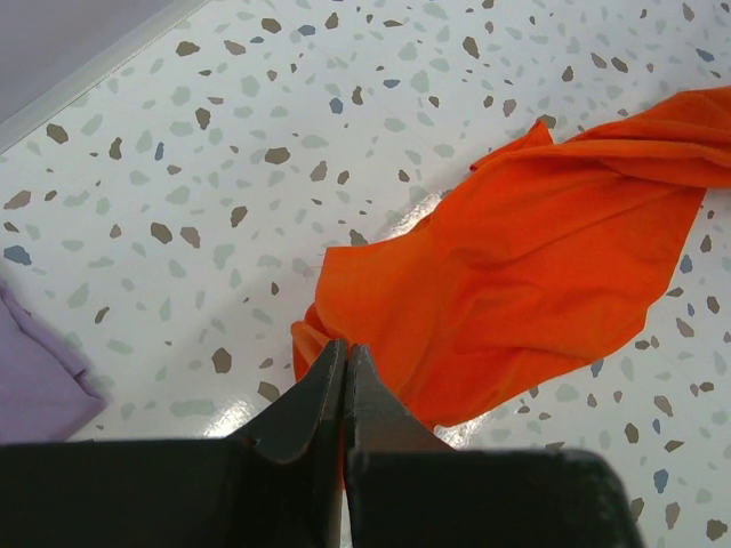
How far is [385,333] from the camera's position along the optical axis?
30.0cm

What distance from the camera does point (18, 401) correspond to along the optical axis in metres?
0.29

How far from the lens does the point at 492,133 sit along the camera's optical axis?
409 mm

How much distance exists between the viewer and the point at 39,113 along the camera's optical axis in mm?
358

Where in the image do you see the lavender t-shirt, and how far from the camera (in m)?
[34,377], 0.298 m

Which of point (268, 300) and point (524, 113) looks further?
point (524, 113)

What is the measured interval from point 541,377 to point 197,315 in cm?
27.1

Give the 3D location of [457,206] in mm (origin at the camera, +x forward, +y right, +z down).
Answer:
(342, 65, -55)

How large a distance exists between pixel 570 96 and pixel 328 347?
0.41 m

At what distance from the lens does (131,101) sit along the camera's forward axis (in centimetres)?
36.9

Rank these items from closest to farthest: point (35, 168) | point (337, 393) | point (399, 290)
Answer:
point (337, 393) → point (399, 290) → point (35, 168)

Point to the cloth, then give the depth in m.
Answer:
[514, 250], 0.345 m

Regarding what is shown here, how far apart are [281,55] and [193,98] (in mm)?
88

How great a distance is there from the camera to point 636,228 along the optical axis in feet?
1.26

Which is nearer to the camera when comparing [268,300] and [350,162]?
[268,300]

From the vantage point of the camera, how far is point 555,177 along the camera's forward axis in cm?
37.0

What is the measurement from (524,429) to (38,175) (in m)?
0.43

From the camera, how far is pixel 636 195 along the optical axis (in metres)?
0.39

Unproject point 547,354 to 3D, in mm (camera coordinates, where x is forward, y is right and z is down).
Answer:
(348, 137, 60)
